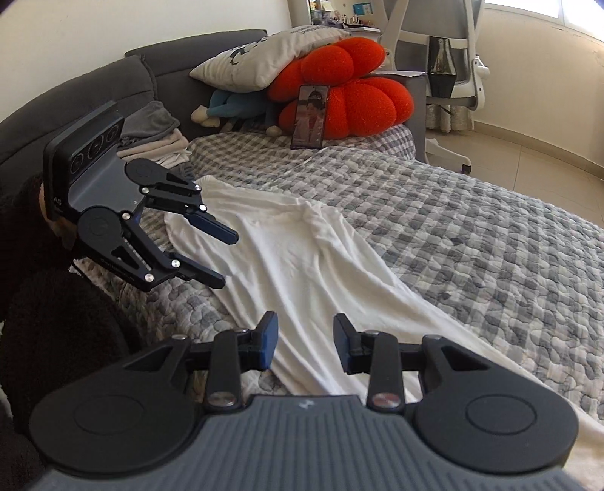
Can you tell how far the spot at pixel (432, 286) is from the camera in centimetres? Reply in plain English. From the lens, the spot at pixel (432, 286) is about 24.8 centimeters away.
Which is the more faraway one, the spot at pixel (305, 143) or the spot at pixel (482, 61)? Reply in plain English. Of the two, the spot at pixel (305, 143) and the spot at pixel (482, 61), the farther is the spot at pixel (482, 61).
Guess how far the spot at pixel (362, 323) is from the lens. Report lengths in centimetres. Reply in plain English. The camera sees the spot at pixel (362, 323) at a depth of 22.0 centimeters.
which one is more distant the spot at pixel (470, 360) or the spot at pixel (381, 26)
Reply in plain English. Of the spot at pixel (470, 360) and the spot at pixel (381, 26), the one sitting further away is the spot at pixel (381, 26).
Give the depth of the spot at pixel (375, 71) relative to the camera. Report lengths in centimetres. Reply in plain English. Measured from the camera, the spot at pixel (375, 71) is 81.6 centimeters away.
What distance is there between the spot at pixel (305, 143) and the spot at pixel (432, 286) in centimetres? Reply in plain English. The vector from the spot at pixel (305, 143) to the spot at pixel (432, 286) has a length of 46.5 centimeters.
